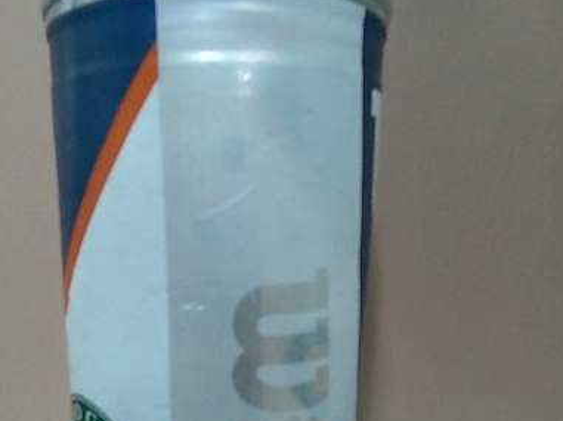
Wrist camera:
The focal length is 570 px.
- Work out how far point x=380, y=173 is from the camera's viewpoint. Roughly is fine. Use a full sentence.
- Measured from the camera, point x=380, y=173 is 26 centimetres away.
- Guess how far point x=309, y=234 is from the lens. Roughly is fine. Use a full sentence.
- The depth of point x=309, y=234 is 10 centimetres.
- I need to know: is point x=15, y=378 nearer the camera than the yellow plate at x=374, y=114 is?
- I'd need a view that shows the yellow plate, and this one doesn't.
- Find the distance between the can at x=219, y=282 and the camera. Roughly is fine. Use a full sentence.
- The photo places the can at x=219, y=282 at a depth of 10 centimetres.
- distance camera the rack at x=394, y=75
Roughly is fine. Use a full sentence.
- I don't see a rack.
